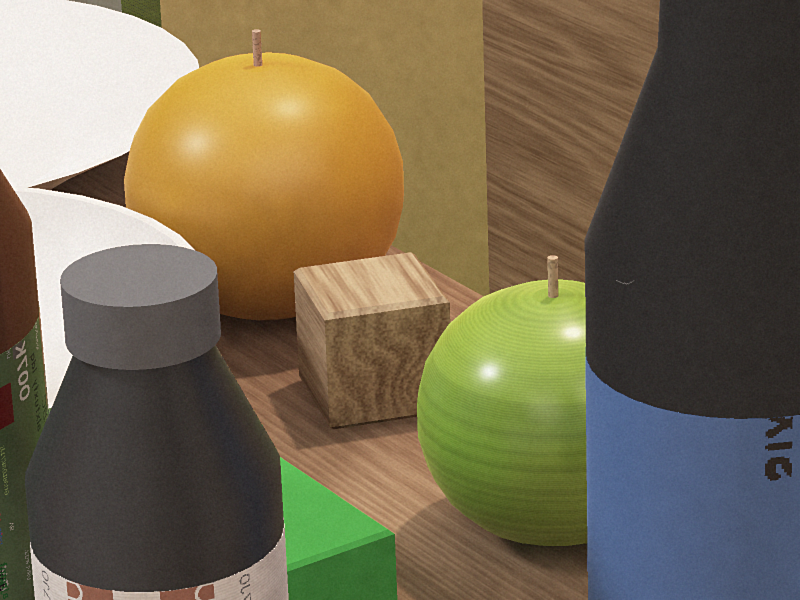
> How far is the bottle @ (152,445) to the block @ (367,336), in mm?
244
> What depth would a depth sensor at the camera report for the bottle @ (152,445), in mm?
599
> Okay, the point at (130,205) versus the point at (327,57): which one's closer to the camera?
point at (130,205)
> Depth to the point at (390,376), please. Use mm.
846
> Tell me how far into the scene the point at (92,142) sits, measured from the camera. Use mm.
1031
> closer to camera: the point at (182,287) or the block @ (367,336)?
point at (182,287)
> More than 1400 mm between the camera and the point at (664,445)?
no
